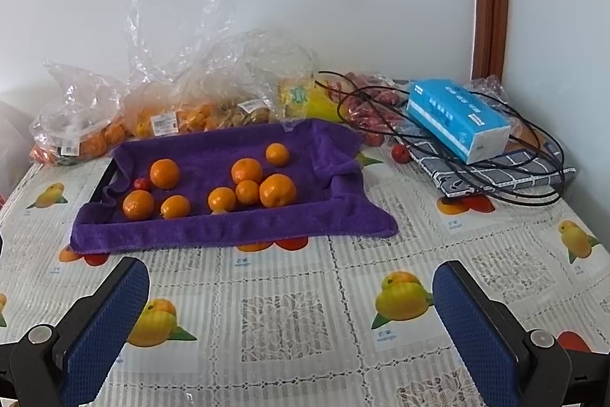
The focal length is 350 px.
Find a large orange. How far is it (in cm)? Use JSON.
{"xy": [276, 193], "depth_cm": 40.9}
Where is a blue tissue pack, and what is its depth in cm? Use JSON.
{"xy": [456, 116], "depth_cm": 45.4}
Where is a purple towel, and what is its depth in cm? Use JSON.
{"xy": [333, 206], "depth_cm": 38.0}
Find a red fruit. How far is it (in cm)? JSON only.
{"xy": [399, 152], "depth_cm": 49.0}
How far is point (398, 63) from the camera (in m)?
0.701
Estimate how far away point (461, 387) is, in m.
0.220
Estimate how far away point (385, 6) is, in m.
0.634
